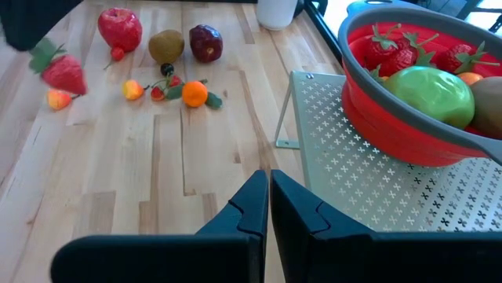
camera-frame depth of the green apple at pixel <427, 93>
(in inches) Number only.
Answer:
8.1
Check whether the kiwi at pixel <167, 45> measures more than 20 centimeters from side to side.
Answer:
no
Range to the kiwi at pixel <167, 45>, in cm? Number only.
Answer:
47.8
